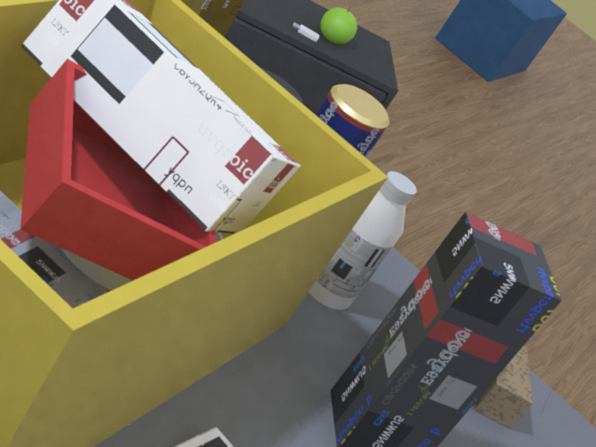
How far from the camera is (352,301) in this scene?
1.049m

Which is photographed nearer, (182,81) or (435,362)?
(182,81)

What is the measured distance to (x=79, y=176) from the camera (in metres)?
0.797

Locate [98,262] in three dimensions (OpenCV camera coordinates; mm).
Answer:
(-131, 25, 751)

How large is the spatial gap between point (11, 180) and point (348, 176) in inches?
10.81

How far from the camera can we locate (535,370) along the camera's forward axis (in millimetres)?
2626

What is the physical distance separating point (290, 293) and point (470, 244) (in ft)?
0.542

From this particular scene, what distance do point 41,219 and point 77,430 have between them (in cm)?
13.3

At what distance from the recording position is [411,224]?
2870mm

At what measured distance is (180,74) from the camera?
0.782 meters

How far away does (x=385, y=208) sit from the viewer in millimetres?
992

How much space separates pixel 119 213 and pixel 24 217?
0.060 metres

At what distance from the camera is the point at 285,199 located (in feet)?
3.079

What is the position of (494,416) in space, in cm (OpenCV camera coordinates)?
(17.8, 17.4, 103.0)

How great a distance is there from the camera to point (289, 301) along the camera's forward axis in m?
0.932

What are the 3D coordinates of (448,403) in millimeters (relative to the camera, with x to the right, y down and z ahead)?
(114, 137, 867)

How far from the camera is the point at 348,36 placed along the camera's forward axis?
1986 mm

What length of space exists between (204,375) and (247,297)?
9.5 cm

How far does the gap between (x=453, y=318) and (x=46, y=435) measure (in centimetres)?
30.3
